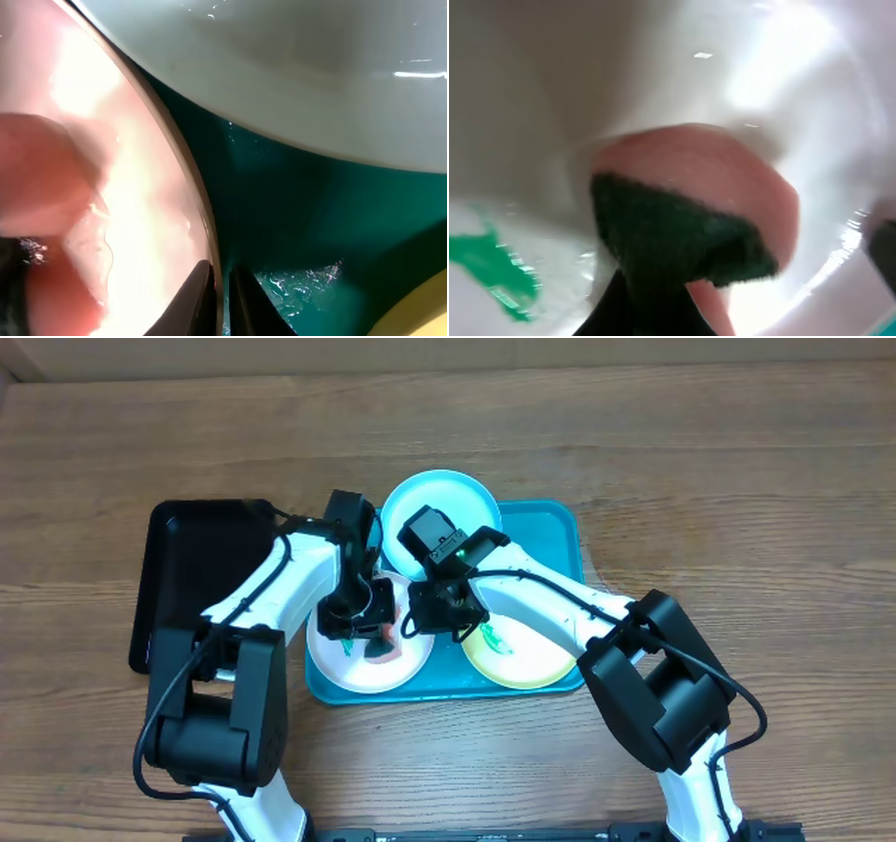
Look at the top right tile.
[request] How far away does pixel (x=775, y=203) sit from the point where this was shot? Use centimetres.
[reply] Approximately 10.2 cm.
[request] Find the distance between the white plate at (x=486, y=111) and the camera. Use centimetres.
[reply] About 6.7 cm from the camera.
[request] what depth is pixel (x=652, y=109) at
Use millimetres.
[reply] 79 mm or so.
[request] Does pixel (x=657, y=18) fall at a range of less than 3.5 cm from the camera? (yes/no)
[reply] No.
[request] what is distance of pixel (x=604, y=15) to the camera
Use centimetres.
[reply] Maybe 6.3 cm.
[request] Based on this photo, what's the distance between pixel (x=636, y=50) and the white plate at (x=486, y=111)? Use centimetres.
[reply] About 3.8 cm apart.
